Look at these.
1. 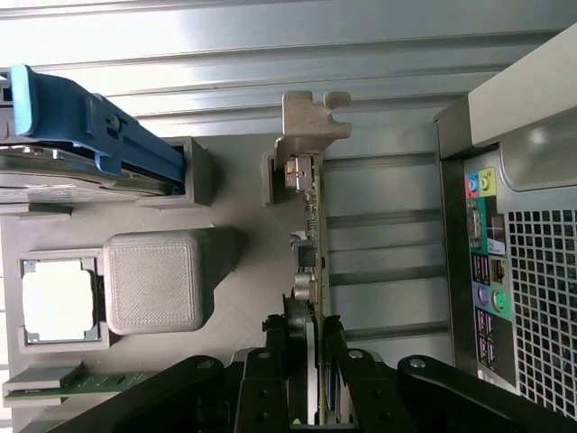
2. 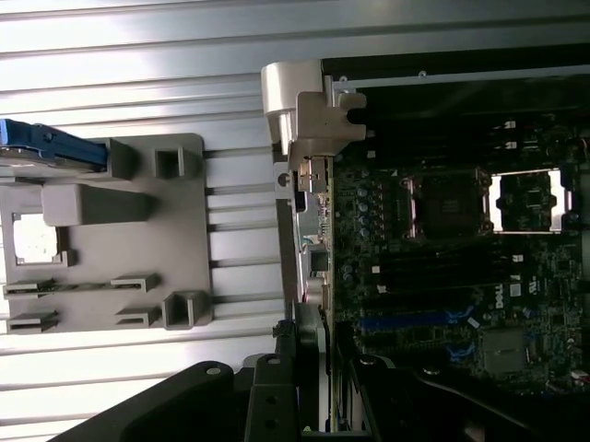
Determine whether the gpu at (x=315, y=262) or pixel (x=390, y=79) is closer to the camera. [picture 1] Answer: the gpu at (x=315, y=262)
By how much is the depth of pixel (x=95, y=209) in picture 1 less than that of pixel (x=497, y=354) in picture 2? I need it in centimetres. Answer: 14.5 centimetres
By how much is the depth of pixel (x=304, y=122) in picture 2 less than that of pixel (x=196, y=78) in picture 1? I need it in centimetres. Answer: 11.0 centimetres
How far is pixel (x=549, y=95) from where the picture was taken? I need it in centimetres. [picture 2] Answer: 31.4 centimetres
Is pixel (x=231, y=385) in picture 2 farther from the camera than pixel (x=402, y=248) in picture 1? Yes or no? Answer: no
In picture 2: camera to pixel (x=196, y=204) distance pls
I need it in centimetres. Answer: 38.9 centimetres
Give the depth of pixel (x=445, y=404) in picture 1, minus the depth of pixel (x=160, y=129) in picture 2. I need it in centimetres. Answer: -29.9 centimetres
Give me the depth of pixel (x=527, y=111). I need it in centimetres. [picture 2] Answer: 36.9 centimetres
